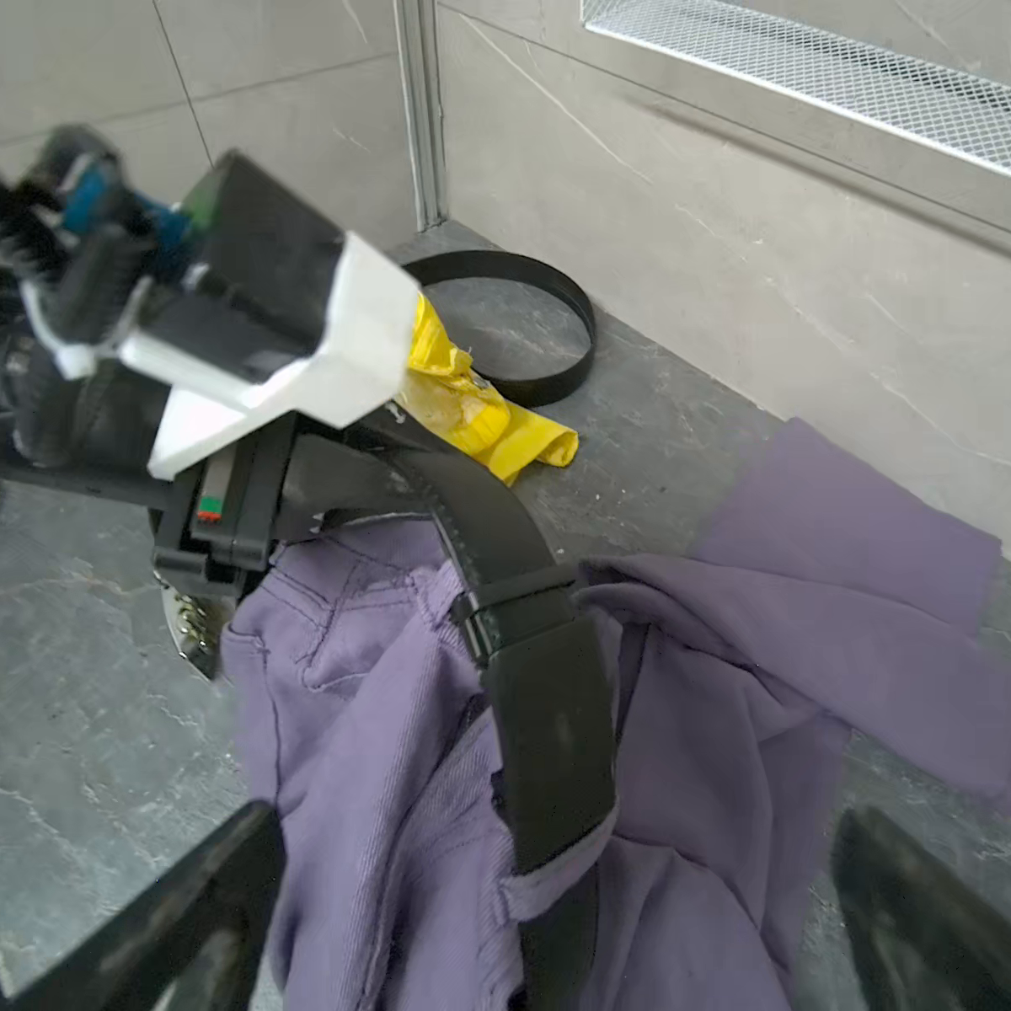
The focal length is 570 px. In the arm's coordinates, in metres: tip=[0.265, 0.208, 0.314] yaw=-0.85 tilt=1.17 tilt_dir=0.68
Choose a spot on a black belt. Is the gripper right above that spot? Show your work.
Black belt: pixel (550, 701)
Where the gripper would land: (546, 897)
Gap right in the image ≈ -0.002 m
Gap up in the image ≈ 0.039 m
Image right, in the arm's axes = (cos(yaw), sin(yaw)) = (cos(-0.85), sin(-0.85)) = (0.660, -0.751)
Image up, in the arm's axes = (-sin(yaw), cos(yaw)) = (0.751, 0.660)
Move = gap right * image right + gap up * image up = -0.002 * (0.660, -0.751) + 0.039 * (0.751, 0.660) = (0.028, 0.027) m
Goal = tip + move = (0.265, 0.208) + (0.028, 0.027) = (0.293, 0.235) m
Length of the move = sqrt(0.028^2 + 0.027^2) = 0.039 m
Lined up (within 0.02 m)? 0.039 >= 0.02, so no
